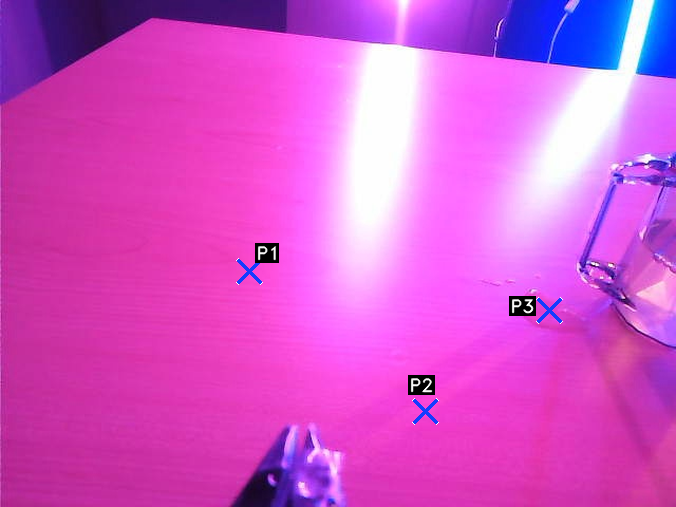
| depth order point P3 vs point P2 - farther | point P3 |
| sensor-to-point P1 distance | 32.0 cm |
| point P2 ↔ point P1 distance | 14.5 cm |
